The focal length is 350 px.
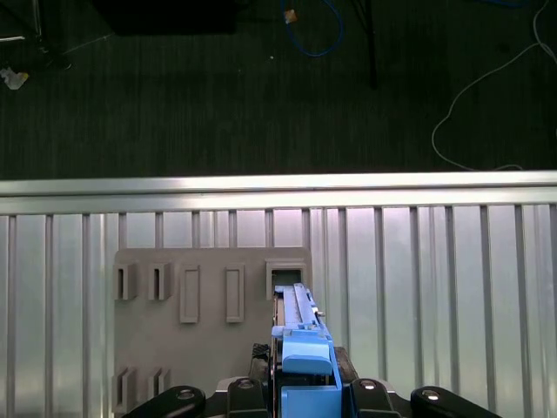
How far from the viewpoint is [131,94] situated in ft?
3.909

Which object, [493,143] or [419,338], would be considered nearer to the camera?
[419,338]

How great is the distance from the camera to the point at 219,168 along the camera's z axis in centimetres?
119.1

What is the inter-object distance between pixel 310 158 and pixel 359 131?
19.8 centimetres

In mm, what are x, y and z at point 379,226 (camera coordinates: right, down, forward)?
(111, 15, 380)

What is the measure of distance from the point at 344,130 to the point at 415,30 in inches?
17.87

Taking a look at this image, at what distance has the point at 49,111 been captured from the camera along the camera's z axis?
1181 mm

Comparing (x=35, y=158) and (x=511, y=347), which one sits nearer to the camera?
(x=511, y=347)

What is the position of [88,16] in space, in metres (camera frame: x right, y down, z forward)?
(-0.668, -0.692, 1.194)

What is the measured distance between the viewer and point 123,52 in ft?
3.920

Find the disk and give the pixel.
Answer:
(296, 313)

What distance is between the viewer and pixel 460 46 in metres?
1.234

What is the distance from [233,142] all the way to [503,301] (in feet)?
3.194

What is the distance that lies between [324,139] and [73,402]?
1.029 meters

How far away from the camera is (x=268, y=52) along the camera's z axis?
120.6 cm

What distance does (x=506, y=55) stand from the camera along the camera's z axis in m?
1.241

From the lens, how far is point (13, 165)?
117.1 cm

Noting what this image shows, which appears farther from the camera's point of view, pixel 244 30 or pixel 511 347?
pixel 244 30
